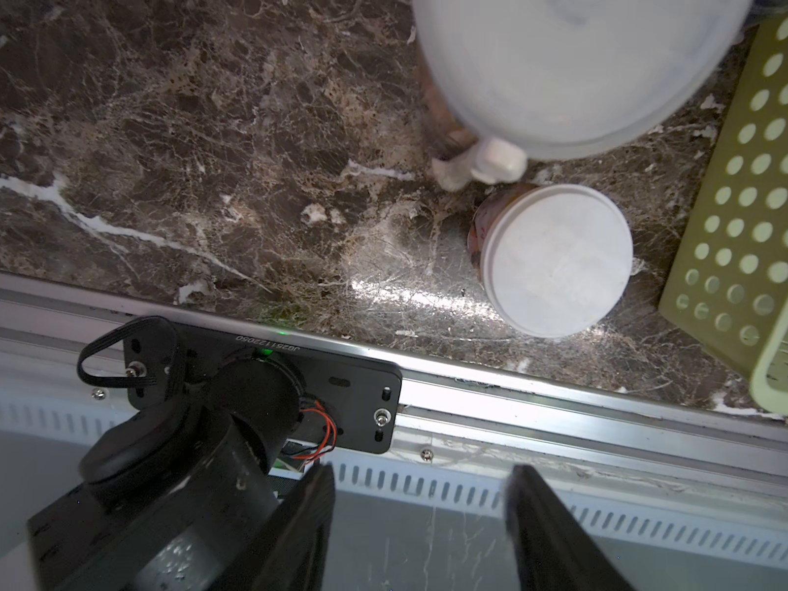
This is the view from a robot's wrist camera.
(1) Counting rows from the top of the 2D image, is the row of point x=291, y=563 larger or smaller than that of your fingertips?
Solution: larger
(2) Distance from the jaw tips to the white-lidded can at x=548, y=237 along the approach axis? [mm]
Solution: 76 mm
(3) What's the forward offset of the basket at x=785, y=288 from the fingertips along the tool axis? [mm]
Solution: 67 mm
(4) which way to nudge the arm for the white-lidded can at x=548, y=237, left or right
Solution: right
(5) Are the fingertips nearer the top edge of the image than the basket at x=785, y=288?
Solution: no
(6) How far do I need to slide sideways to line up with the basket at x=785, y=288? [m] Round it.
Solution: 0.16 m to the right
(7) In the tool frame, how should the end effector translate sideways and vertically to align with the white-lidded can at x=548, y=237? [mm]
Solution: 54 mm to the right, then 44 mm up
